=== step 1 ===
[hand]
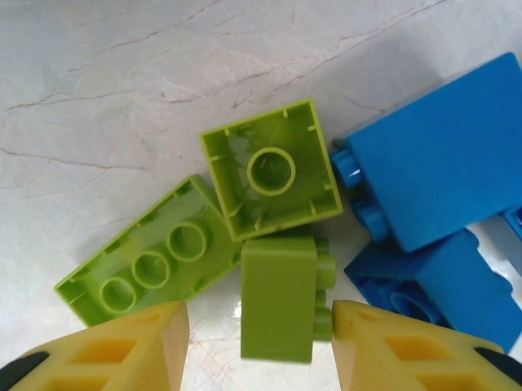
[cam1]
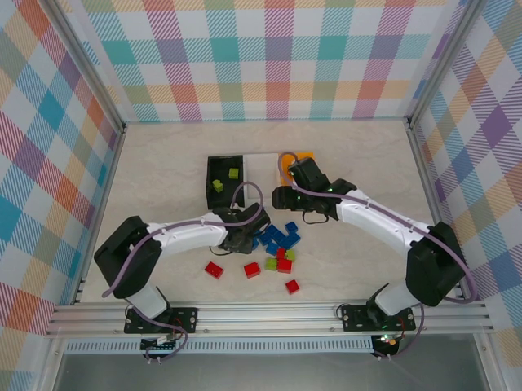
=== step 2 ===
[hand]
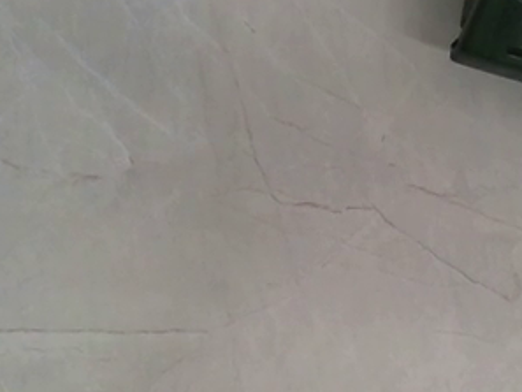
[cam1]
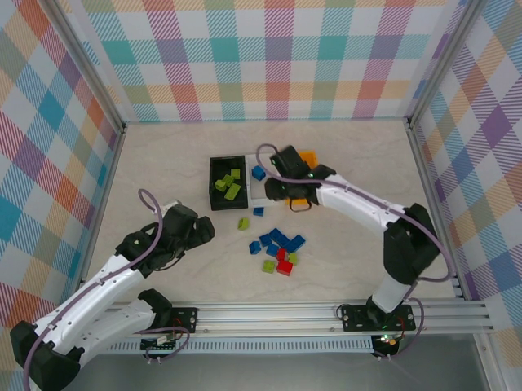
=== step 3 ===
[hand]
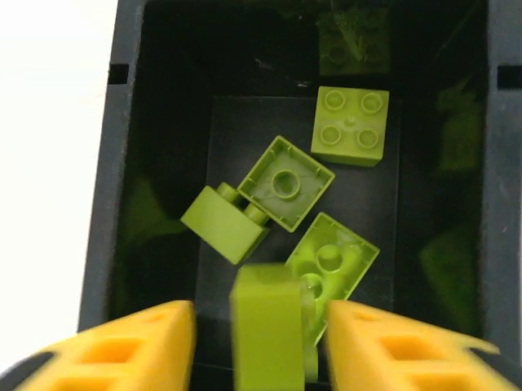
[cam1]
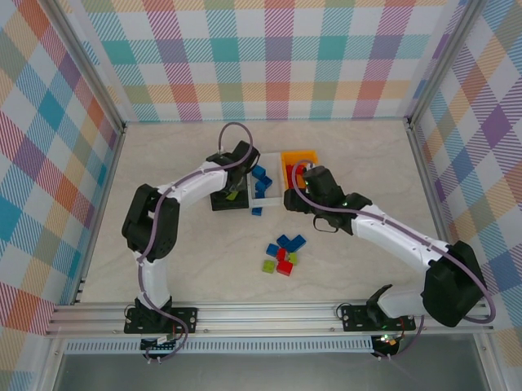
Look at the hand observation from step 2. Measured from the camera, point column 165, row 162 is 9.2 inches away.
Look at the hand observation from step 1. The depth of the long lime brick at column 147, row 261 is 4.3 inches.
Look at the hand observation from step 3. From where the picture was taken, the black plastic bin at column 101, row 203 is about 3.9 inches away.
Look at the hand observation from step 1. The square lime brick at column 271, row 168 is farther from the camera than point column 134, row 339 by 1.0 inches.
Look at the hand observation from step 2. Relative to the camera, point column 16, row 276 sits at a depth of 8.7 inches.
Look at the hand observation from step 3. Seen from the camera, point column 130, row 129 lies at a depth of 4.0 inches.
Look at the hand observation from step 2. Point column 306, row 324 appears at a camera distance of 9.0 inches.
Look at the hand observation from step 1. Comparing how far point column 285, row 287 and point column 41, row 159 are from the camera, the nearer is point column 285, row 287.
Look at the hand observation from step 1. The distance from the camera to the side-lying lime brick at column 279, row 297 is 3.2 inches.
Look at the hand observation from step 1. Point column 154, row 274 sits 4.3 inches from the camera.
